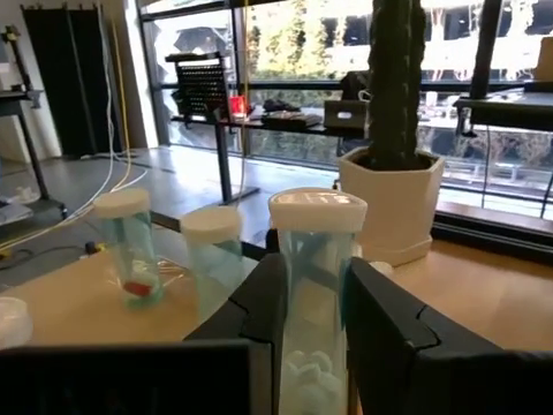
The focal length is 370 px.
What's the range from the camera to the point at (2, 99) (meters)? Answer: 2.52 metres
ok so the pale green bottle @ (316, 293) and the point at (387, 163), which one is further away from the camera in this shot Answer: the point at (387, 163)
Measure the straight-line distance from the pale green bottle @ (316, 293) to the point at (387, 163). (Unit: meters) Answer: 0.44 metres
Answer this for the image: the point at (50, 108) closer to the camera than the point at (250, 122)? Write 1 for yes and 0 for no. Answer: 0
distance camera the point at (316, 218)
(Unit: meters) Answer: 0.09 metres
What's the range from the camera to the point at (404, 242) (meters)? Answer: 0.52 metres
